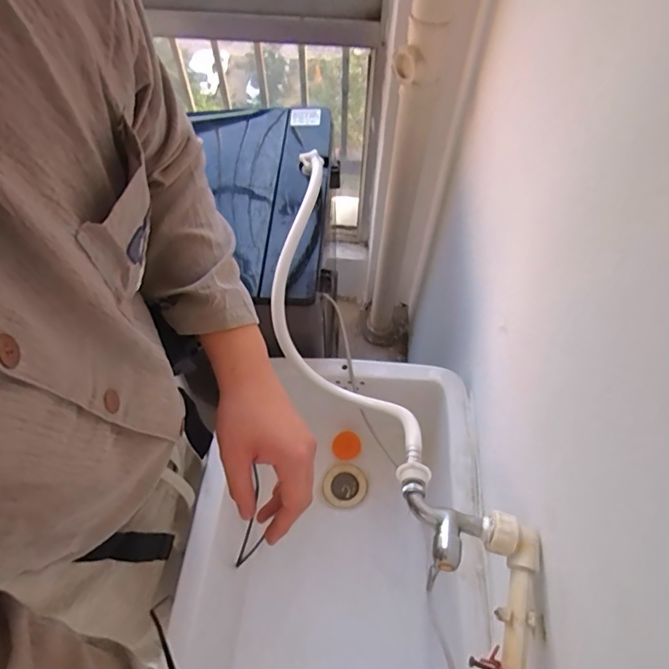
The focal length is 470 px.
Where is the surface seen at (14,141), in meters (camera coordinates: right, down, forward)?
(-0.147, -0.089, 0.218)

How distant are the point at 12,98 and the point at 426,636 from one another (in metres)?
0.85

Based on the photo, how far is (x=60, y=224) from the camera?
0.24 meters

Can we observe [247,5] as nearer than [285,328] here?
No

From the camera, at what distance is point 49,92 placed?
0.745 feet

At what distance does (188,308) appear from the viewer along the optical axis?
16.77 inches

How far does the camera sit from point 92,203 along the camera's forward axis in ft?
0.90

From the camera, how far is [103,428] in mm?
303

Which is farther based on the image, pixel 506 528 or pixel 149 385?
pixel 506 528

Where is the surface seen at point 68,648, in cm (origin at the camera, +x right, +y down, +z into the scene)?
(-19.0, 22.5, 33.9)

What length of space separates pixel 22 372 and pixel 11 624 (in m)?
0.21

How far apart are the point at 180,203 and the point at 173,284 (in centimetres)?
7.3

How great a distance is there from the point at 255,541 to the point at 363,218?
112.5cm

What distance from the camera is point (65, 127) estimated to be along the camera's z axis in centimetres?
24.1

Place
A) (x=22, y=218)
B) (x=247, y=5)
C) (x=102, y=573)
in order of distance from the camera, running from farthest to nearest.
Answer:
(x=247, y=5) → (x=102, y=573) → (x=22, y=218)

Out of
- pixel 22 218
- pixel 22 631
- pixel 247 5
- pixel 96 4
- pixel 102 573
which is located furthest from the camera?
pixel 247 5

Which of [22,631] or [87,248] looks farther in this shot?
[22,631]

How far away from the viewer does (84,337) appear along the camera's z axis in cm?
28.4

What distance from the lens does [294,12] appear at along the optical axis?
3.486ft

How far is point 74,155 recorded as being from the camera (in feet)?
0.83

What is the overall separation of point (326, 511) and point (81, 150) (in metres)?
0.77

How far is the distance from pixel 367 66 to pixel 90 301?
3.604ft

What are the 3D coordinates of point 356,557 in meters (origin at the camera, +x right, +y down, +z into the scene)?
(0.039, 0.395, 0.838)
